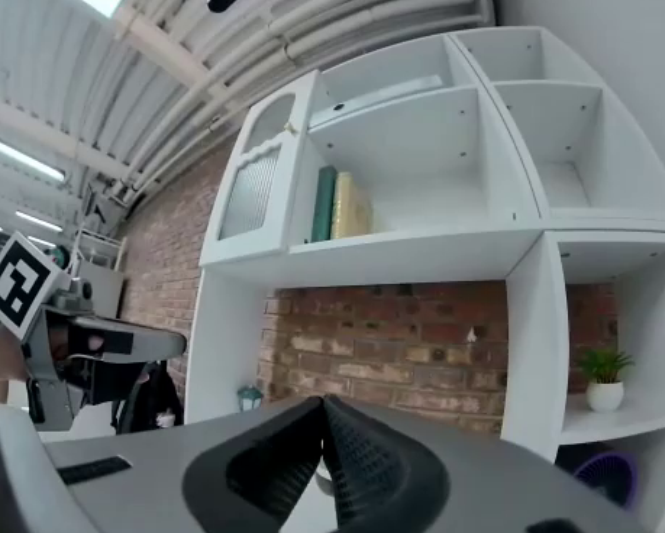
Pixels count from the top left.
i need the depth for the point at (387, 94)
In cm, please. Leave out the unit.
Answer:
43.3
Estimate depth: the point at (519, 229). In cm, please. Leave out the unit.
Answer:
24.4
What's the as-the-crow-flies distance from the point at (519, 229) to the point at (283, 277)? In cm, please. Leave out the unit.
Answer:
52.1
